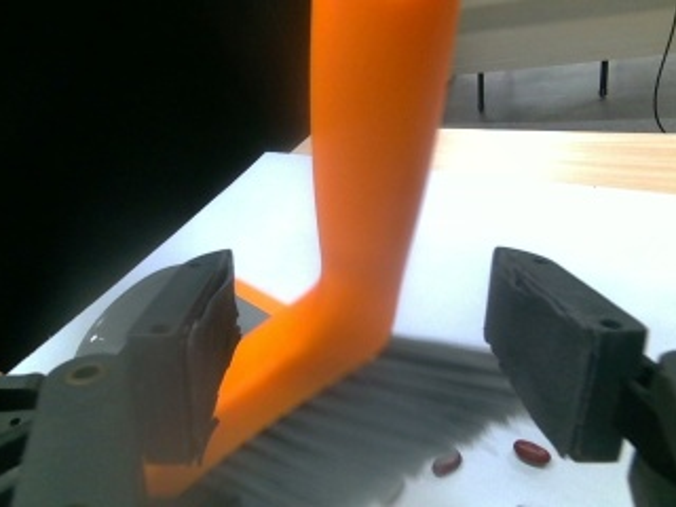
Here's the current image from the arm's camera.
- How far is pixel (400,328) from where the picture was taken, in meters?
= 0.306
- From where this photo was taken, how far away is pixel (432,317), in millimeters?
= 303
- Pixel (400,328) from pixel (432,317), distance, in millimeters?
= 22
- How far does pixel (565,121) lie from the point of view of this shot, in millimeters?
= 1520
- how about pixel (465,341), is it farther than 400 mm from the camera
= No
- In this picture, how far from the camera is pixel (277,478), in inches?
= 10.1
